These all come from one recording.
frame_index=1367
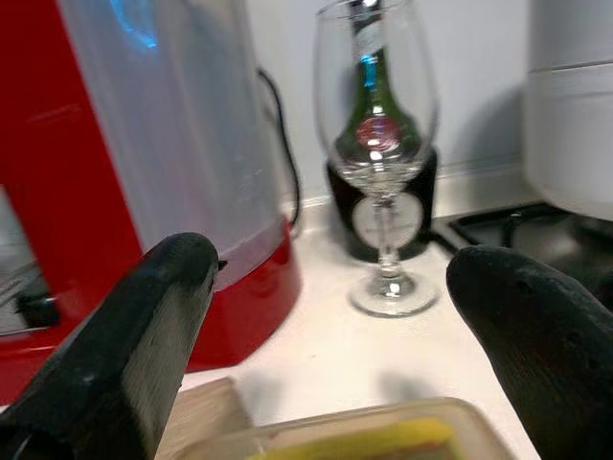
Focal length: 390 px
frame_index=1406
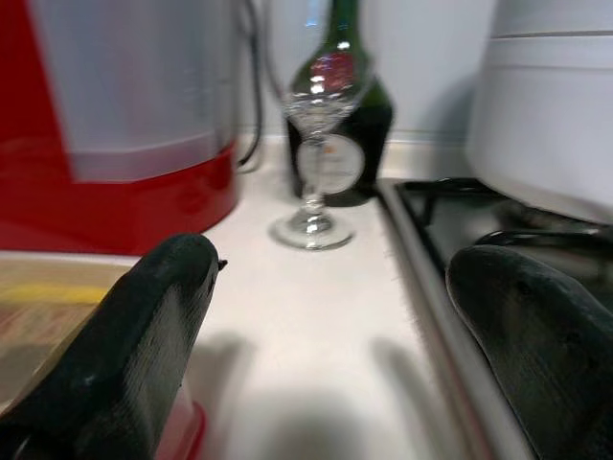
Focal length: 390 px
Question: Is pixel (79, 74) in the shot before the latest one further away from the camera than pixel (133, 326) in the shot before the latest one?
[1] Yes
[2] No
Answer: 1

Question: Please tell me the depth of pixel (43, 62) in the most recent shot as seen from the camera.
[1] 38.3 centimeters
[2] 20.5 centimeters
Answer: 2

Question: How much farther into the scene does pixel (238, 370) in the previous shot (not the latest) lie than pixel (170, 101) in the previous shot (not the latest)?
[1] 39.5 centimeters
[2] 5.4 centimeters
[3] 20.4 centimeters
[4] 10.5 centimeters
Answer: 2

